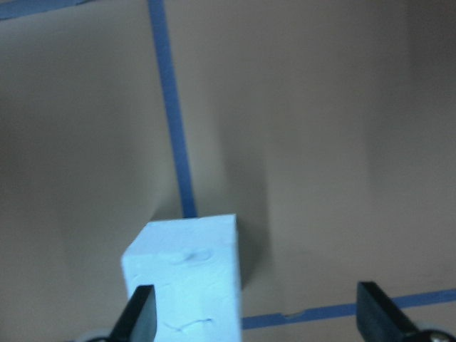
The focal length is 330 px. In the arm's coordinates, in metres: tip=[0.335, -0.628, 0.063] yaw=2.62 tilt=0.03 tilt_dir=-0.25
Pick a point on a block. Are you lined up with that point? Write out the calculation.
Block: at (185, 275)
Where the gripper would land: (250, 244)
Offset right in the image ~ -0.035 m
Offset up in the image ~ 0.003 m
Image right, in the arm's axes = (cos(yaw), sin(yaw)) = (cos(2.62), sin(2.62)) = (-0.867, 0.498)
Image up, in the arm's axes = (-sin(yaw), cos(yaw)) = (-0.498, -0.867)
Move = offset right * image right + offset up * image up = -0.035 * (-0.867, 0.498) + 0.003 * (-0.498, -0.867) = (0.029, -0.020) m
Target = tip + move = (0.335, -0.628) + (0.029, -0.020) = (0.364, -0.648) m
Distance to move = sqrt(0.029**2 + (-0.020)**2) = 0.035 m
Lined up (within 0.02 m)? 0.035 >= 0.02, so no
